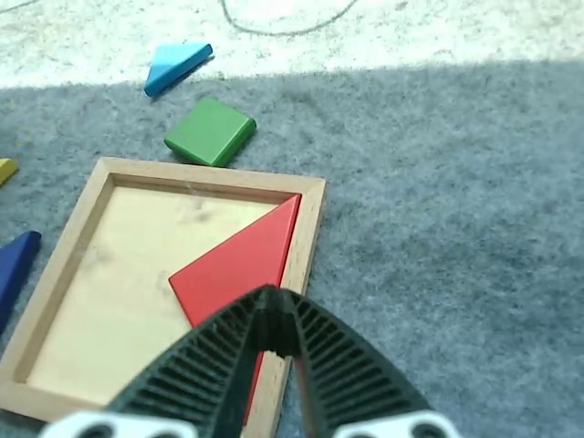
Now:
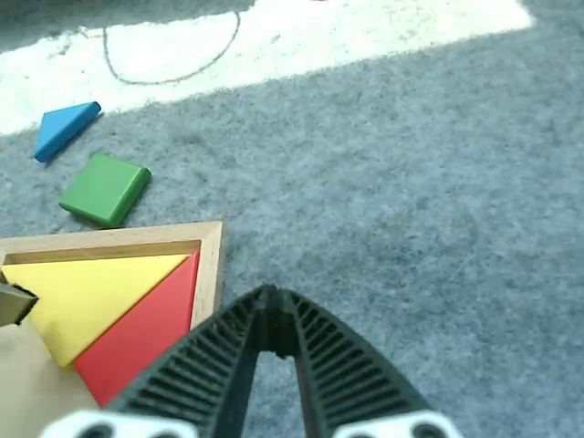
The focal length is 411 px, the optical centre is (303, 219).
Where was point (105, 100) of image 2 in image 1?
[217, 44]
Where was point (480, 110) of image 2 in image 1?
out of view
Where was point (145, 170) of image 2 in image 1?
[252, 121]
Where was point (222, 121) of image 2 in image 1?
[334, 84]
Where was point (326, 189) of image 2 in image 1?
[440, 173]
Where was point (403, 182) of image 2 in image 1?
[530, 180]
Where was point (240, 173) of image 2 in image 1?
[348, 141]
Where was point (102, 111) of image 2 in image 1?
[213, 55]
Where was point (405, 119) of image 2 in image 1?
[537, 114]
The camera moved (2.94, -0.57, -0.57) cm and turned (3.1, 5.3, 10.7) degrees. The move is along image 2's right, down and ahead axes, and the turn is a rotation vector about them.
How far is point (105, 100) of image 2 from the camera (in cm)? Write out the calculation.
Same point in image 1: (217, 44)
Lens distortion: small
Corrected for the turn = (217, 44) rotated by (-3.1, -5.3, -10.7) degrees = (149, 88)
Shift in x = 149 − 105 = 44 px
Pixels from centre = 149 − 303 = -154 px
Depth = (focal length × move right − pixels from centre × move ahead) ÷ shift = (411 × 2.94 − (-154) × (-0.57)) ÷ 44 = (1208.34 − 87.78) ÷ 44 = 1120.56 ÷ 44 = 25.5 cm
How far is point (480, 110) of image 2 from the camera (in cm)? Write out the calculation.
Same point in image 1: out of view, so can't triangulate
Depth by eye ≈ 20.8 cm
